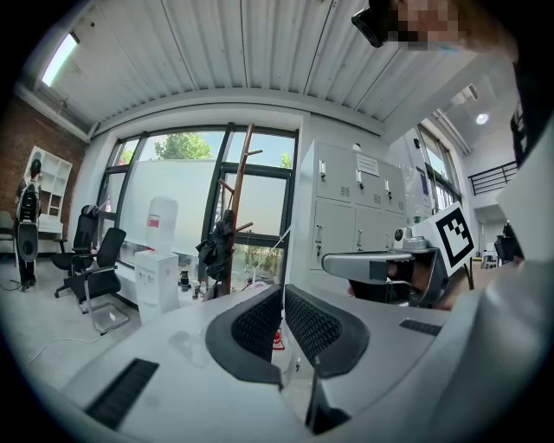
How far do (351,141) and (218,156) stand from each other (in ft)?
5.505

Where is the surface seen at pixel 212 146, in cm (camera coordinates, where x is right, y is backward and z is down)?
(-91.4, -154.1, -102.1)

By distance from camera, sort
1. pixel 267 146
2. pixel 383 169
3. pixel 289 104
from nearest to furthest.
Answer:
pixel 383 169, pixel 289 104, pixel 267 146

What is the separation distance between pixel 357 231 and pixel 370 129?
1699 millimetres

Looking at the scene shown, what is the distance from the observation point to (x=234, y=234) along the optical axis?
1.779 feet

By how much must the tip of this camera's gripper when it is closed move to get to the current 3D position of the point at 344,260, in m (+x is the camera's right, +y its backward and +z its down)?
(0.067, -0.029, -0.007)

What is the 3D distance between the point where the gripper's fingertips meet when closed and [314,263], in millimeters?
693

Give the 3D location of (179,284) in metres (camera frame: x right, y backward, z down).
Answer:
(-1.147, -1.207, 0.732)

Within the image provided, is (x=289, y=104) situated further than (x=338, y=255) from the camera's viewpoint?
Yes

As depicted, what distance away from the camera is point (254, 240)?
1.429 metres

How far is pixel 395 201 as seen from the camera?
85.3cm

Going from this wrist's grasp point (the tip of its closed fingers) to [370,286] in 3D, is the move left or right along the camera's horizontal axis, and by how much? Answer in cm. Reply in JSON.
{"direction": "right", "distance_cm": 11.8}

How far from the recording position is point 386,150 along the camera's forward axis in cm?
146.1

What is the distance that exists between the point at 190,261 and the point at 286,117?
2.172 meters

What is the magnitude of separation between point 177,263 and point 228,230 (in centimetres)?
97.6

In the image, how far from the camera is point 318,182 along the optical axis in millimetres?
801

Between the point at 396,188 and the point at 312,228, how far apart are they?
2.851ft

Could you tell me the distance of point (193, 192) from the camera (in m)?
1.442

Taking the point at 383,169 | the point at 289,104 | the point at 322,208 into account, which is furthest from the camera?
the point at 289,104

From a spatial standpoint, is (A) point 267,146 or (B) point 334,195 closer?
(B) point 334,195

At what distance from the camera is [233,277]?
148.6 centimetres

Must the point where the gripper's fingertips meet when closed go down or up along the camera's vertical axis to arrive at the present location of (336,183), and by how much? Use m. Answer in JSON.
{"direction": "up", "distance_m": 0.300}

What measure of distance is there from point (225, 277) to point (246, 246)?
3.355 ft

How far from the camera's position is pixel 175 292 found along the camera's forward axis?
3.097ft

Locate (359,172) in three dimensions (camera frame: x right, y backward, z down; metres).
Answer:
(0.591, -0.842, -0.356)

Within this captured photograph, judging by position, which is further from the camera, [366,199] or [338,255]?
[366,199]

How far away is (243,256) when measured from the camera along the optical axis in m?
1.502
